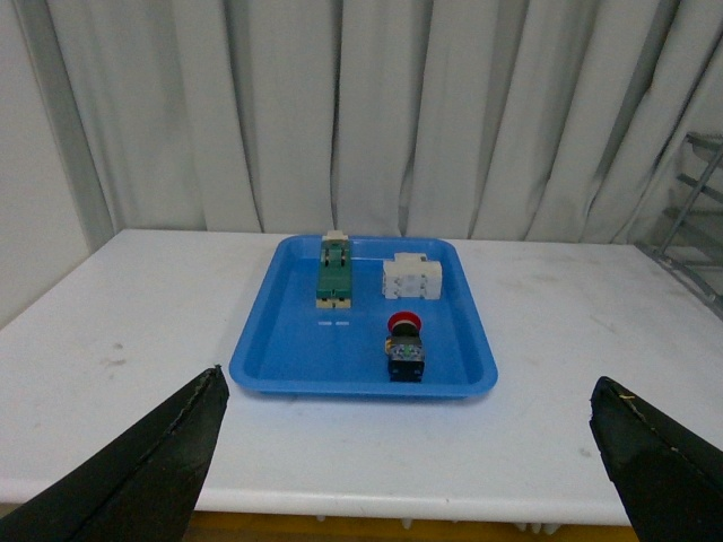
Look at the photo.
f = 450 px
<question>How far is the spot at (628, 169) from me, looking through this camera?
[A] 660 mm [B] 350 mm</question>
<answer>[A]</answer>
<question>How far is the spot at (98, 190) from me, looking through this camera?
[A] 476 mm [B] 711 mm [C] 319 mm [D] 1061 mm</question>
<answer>[B]</answer>
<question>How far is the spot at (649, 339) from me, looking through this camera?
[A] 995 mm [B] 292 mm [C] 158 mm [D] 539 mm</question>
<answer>[D]</answer>
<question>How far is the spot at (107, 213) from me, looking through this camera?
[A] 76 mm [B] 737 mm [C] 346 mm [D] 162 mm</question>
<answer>[B]</answer>
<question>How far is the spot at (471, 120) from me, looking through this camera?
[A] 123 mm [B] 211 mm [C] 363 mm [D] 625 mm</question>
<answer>[D]</answer>
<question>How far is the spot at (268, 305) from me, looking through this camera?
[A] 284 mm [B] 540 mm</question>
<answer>[B]</answer>
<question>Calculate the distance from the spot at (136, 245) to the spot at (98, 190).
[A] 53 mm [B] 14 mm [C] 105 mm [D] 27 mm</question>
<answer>[C]</answer>
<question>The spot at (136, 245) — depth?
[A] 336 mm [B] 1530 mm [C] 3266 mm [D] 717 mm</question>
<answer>[D]</answer>
